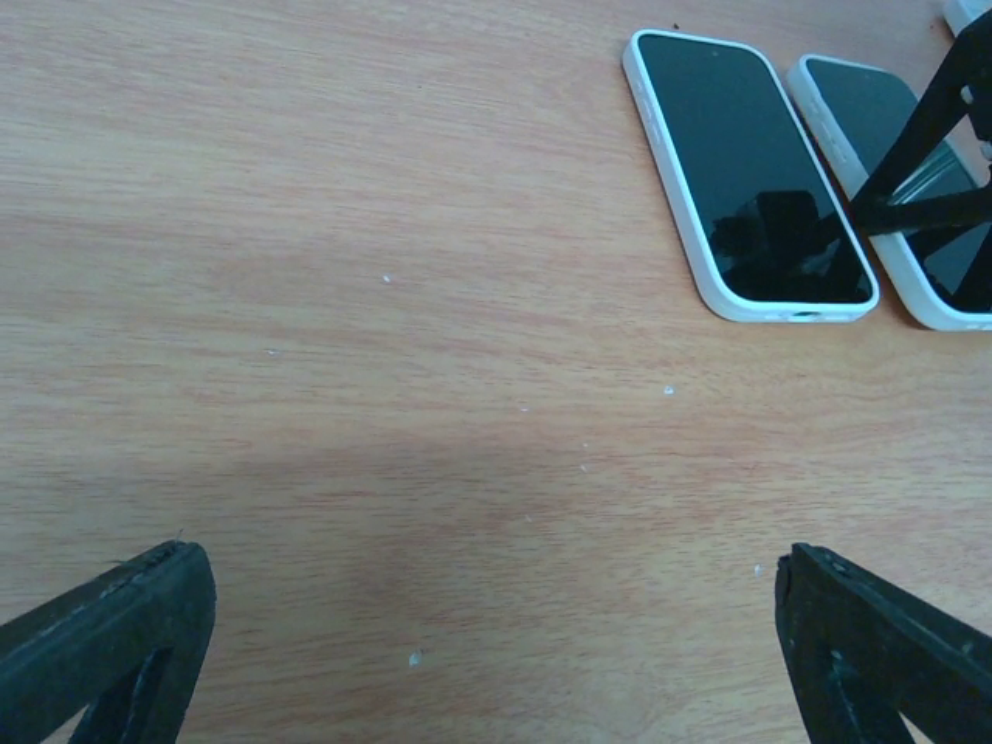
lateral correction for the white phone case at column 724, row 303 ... 8.0 cm right
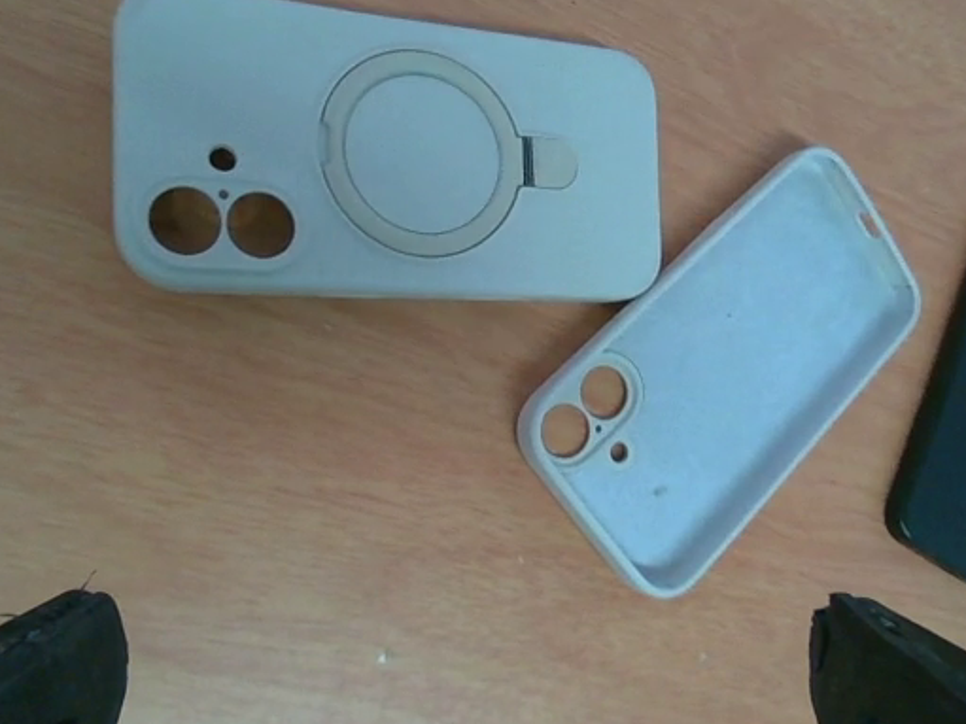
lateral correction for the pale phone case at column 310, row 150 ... 4.1 cm left
